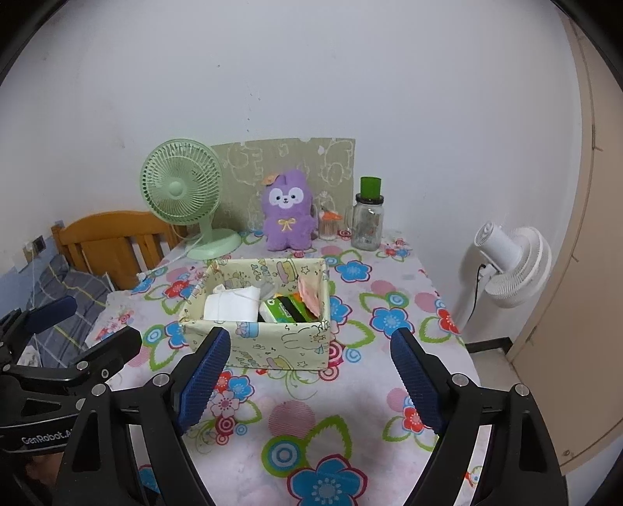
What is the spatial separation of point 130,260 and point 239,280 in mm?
740

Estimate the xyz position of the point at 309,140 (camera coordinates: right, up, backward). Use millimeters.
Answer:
(-1, 354, -605)

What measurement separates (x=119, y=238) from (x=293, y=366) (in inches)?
35.49

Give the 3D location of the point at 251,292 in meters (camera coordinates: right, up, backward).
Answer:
(-0.081, -0.035, -0.323)

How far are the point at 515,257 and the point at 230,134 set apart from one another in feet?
3.068

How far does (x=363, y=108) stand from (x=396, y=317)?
54.7cm

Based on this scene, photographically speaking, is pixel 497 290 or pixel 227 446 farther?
pixel 497 290

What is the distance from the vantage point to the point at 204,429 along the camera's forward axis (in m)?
0.233

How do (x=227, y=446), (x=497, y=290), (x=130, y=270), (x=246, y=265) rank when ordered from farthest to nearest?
(x=130, y=270) > (x=497, y=290) > (x=246, y=265) > (x=227, y=446)

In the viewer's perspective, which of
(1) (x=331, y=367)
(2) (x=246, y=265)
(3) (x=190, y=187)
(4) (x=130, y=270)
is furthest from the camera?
(4) (x=130, y=270)

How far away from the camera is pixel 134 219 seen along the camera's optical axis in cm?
69.6

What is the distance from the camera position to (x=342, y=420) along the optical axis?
0.252 metres

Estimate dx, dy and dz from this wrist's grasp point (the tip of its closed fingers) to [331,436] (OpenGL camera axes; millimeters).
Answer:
(25, -166, -104)

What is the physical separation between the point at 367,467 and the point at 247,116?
79.1 cm

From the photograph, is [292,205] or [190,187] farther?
[292,205]

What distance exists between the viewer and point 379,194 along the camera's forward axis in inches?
21.80

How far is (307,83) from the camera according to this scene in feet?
1.687

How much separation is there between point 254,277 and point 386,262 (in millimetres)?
326

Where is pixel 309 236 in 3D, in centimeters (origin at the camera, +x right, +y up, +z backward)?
(-0.1, 7.9, -62.2)

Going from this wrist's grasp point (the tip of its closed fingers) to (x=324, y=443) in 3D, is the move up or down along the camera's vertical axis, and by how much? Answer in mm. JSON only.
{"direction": "down", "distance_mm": 171}

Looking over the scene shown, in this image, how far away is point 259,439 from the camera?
230 millimetres

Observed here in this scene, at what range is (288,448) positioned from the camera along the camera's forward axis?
22.0 cm

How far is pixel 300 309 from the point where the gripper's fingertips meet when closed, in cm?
20.8

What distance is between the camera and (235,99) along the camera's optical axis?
1.769 ft

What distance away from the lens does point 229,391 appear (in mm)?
286

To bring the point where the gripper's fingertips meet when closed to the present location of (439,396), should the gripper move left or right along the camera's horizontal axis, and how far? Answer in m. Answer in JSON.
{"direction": "right", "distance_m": 0.043}
